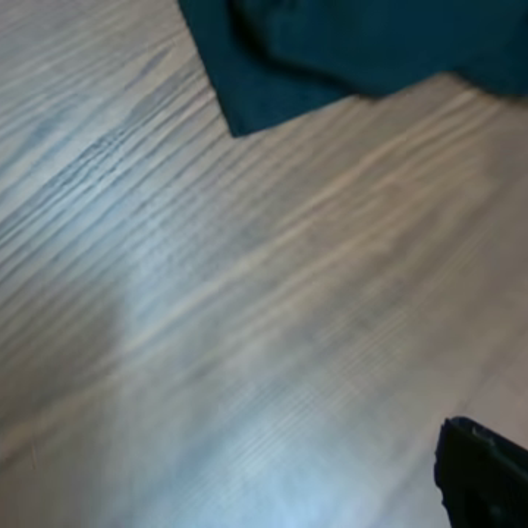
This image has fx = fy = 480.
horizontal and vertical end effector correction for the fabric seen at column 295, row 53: Right: 5 cm, up: 6 cm
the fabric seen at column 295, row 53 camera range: 28 cm
